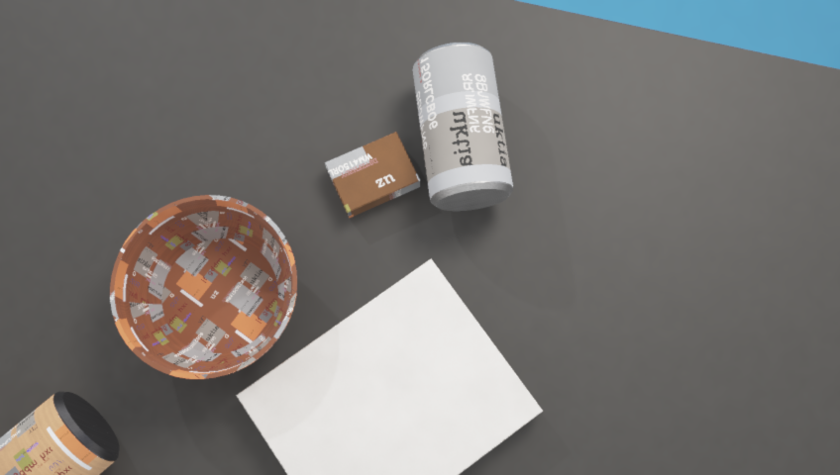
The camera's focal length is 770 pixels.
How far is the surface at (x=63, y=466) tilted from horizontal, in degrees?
36°

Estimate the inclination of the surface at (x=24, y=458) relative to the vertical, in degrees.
87°

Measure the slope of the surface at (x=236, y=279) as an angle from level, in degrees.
0°

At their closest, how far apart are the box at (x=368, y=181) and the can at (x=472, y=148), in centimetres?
0.8 cm

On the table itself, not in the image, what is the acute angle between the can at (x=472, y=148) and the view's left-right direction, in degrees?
83°

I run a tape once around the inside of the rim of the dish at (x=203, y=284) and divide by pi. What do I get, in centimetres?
13.2 cm

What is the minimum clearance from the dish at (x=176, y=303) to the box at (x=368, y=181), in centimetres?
5.8 cm

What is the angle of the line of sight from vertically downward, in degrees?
13°

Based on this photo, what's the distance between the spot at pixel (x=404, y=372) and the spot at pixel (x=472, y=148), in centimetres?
17.8 cm

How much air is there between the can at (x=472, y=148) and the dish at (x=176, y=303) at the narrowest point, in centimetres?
11.5 cm

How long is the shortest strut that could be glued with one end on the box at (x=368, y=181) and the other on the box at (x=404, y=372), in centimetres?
6.3 cm

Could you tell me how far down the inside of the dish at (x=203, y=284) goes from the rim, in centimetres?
4.9 cm

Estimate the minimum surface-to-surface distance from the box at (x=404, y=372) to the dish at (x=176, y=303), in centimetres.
1.6 cm

